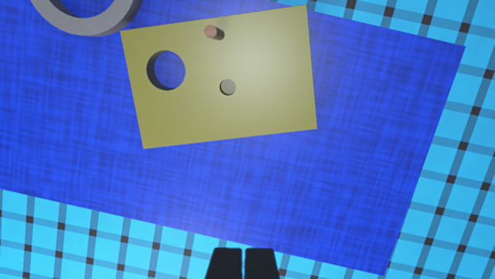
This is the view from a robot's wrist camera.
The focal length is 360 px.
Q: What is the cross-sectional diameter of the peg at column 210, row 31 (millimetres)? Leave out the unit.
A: 10
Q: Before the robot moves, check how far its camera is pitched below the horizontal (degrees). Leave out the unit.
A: 76
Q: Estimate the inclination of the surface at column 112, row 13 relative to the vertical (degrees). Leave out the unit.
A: 90
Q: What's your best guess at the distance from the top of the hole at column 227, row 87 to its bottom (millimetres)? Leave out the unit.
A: 14
